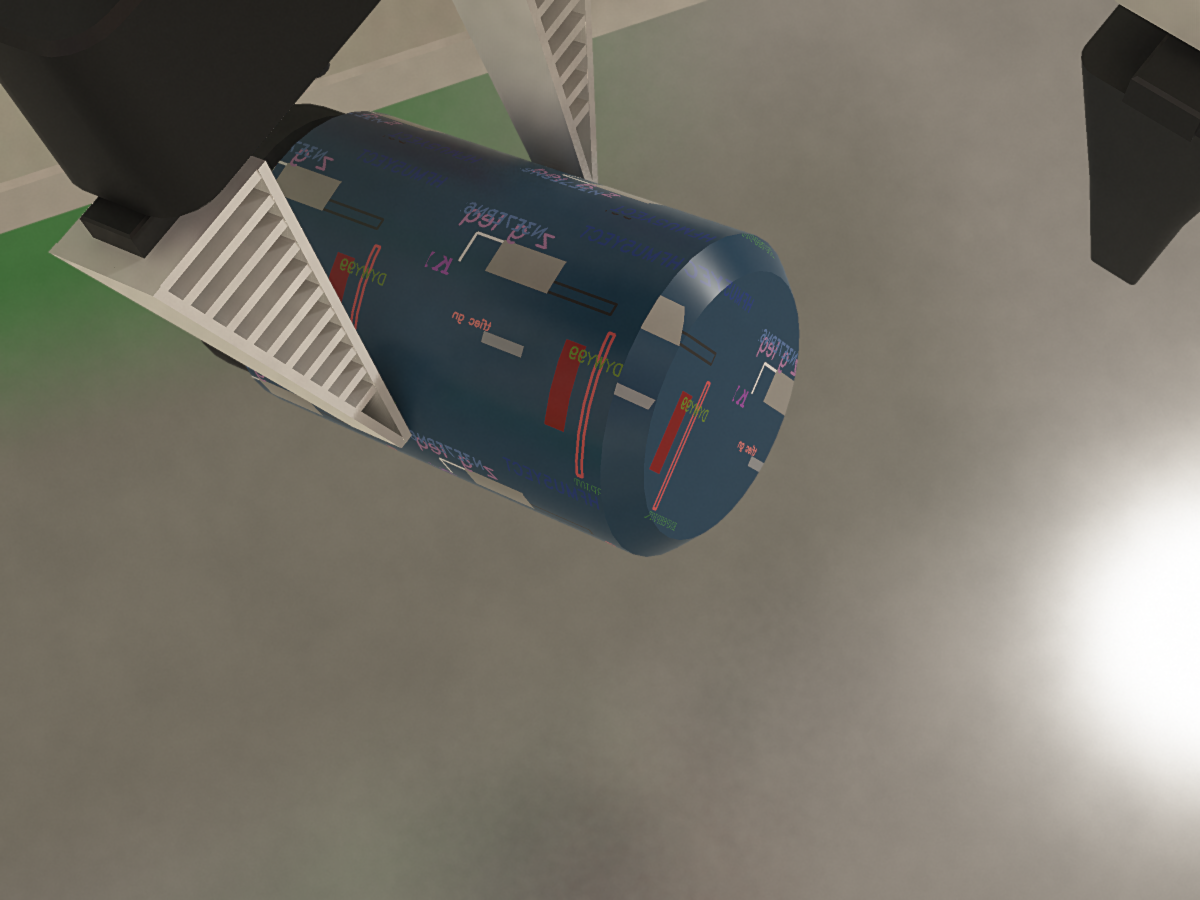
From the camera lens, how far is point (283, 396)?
431 millimetres

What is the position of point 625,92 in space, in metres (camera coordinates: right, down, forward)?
(0.018, -0.259, 1.393)

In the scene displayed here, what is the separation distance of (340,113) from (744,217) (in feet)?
3.101

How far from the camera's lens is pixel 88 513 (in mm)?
1299

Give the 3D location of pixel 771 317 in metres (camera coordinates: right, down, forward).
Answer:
(0.035, -0.027, 0.394)

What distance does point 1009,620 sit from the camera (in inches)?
50.57

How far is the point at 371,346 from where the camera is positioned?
0.395 m

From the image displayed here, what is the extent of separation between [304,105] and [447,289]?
3.17 inches

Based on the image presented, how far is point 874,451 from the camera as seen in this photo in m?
1.317

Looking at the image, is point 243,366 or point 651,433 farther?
point 243,366

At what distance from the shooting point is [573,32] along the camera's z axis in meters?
0.396

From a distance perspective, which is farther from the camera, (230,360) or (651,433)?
(230,360)

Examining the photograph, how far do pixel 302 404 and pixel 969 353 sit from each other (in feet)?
3.175

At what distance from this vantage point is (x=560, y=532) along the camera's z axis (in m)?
1.298

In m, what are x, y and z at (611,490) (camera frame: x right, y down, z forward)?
(0.002, 0.008, 0.373)

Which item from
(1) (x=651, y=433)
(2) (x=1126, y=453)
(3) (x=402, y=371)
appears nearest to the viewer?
(1) (x=651, y=433)

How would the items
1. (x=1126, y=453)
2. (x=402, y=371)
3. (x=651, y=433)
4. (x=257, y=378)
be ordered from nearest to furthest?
(x=651, y=433)
(x=402, y=371)
(x=257, y=378)
(x=1126, y=453)

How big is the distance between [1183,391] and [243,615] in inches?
26.05

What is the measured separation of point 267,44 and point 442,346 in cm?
8.8

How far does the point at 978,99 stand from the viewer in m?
1.394

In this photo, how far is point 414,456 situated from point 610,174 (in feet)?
3.214

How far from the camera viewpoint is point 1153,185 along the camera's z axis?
269 millimetres

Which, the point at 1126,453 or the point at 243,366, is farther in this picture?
the point at 1126,453
